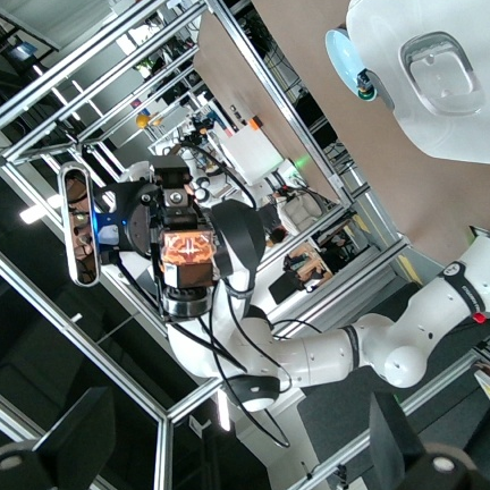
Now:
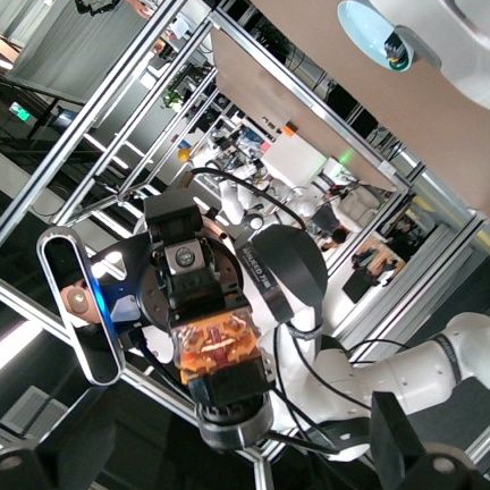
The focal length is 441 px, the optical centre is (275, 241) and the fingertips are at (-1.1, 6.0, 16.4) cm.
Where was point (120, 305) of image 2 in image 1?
[103, 232]
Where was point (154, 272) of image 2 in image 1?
[144, 208]
